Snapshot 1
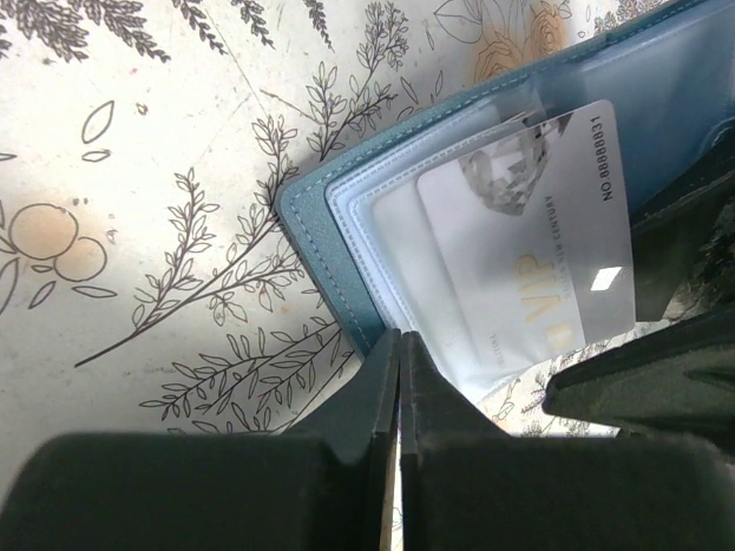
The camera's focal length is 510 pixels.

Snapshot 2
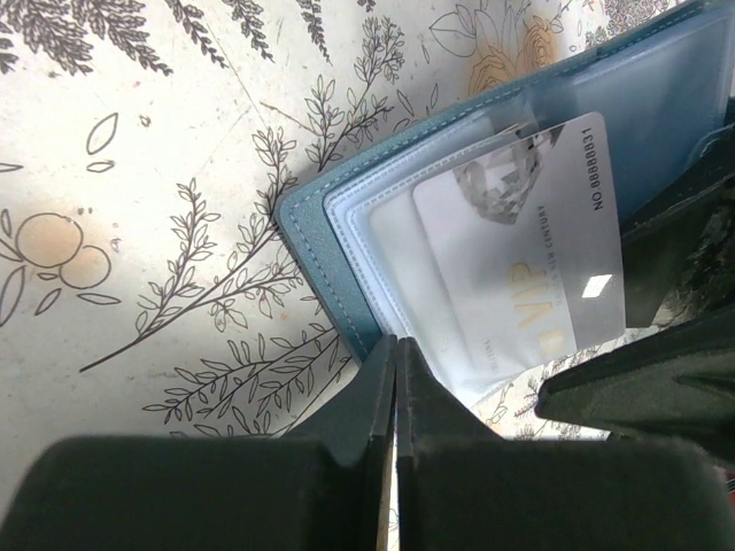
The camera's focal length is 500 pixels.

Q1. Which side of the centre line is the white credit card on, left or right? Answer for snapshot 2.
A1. right

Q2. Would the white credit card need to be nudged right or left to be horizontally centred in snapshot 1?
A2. left

